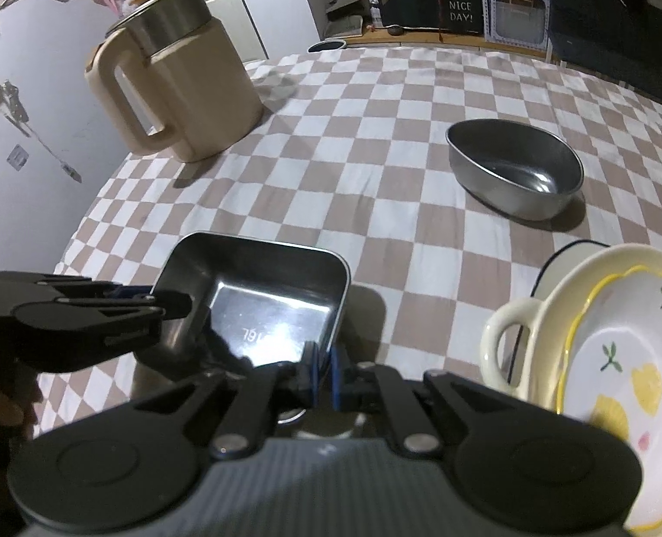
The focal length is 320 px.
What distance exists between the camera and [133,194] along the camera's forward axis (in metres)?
0.38

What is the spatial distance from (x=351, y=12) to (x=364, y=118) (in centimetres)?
199.7

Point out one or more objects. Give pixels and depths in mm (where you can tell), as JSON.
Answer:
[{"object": "loop handle", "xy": [505, 342]}, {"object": "steel lid", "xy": [169, 21]}, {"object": "round steel bowl", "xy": [517, 169], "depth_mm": 247}]

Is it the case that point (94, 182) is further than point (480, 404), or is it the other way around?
point (94, 182)

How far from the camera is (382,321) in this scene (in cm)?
21.3

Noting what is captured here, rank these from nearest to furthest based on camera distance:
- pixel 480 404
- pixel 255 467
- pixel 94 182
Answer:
pixel 255 467, pixel 480 404, pixel 94 182

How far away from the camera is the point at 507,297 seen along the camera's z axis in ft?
0.65

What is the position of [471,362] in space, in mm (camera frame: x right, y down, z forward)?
(89, 59, 184)

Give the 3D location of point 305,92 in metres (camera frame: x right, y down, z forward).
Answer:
(-0.034, -0.239, 0.391)

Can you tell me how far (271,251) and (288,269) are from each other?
0.057 ft

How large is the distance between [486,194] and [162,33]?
0.35 m

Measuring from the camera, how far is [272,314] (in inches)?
8.54

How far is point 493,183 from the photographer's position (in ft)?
0.69

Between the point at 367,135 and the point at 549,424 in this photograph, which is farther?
the point at 367,135

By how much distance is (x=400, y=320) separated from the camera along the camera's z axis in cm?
21.1

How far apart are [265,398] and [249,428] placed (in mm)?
14

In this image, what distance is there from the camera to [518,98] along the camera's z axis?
300 mm

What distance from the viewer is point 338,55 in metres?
0.44
